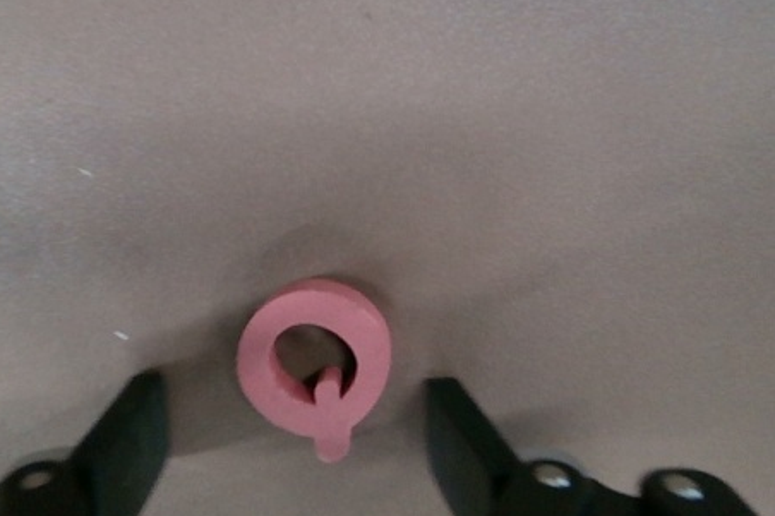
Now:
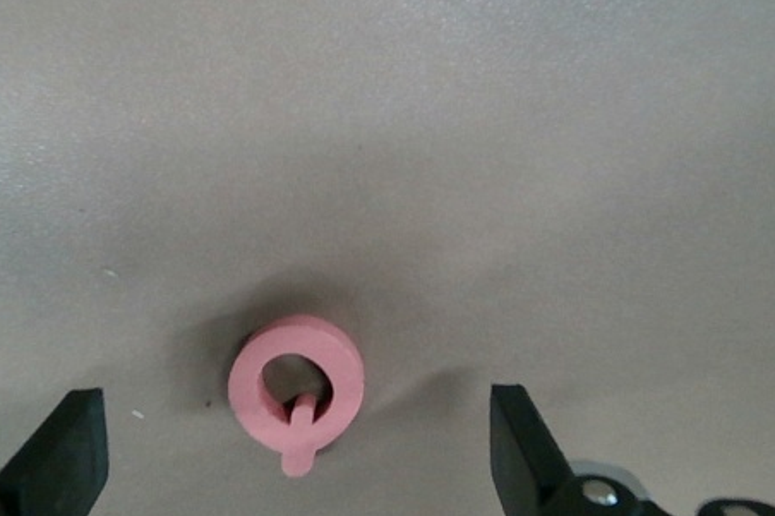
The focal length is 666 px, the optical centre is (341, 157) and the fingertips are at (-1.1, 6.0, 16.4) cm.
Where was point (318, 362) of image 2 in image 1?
[335, 330]
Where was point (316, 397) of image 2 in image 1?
[340, 369]
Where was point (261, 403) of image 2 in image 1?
[278, 385]
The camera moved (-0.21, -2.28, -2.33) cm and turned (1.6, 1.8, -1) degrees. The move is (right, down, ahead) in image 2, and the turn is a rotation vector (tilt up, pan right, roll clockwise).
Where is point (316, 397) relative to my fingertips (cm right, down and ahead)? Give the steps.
Match in image 1: (340, 369)
Lens distortion: small
Without the rotation = (340, 369) rotated by (-1.6, -1.8, 1) degrees = (315, 390)
Shift in y = 390 − 397 = -7 px, too small to triangulate
Depth ≈ 16.6 cm
Right of the camera = (x − centre x) × depth ÷ focal length = (316 − 341) × 16.6 ÷ 666 = -0.6 cm
Down from the camera = (y − centre y) × depth ÷ focal length = (397 − 157) × 16.6 ÷ 666 = 6.0 cm
Offset = (right, down, depth) − fingertips = (-0.6, 6.0, 16.6) − (-1.1, 6.0, 16.4) = (0.5, 0.0, 0.2) cm
Between the fingers? yes
